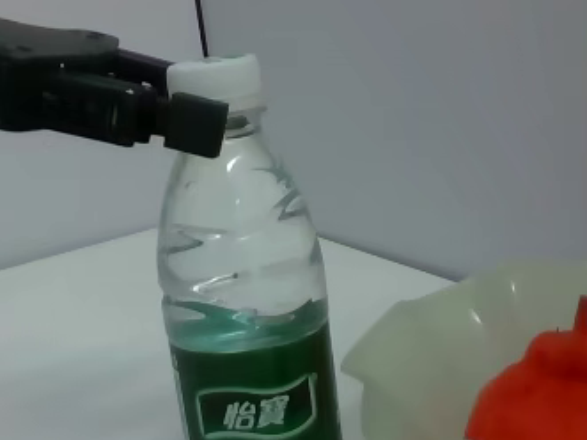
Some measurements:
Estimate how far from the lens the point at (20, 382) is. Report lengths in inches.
23.7 in

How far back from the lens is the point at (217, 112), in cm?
35.2 cm

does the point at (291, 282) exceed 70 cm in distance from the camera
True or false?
False

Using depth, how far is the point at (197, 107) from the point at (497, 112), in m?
0.301 m

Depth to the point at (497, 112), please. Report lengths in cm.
61.5 cm

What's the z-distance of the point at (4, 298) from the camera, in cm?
75.2 cm

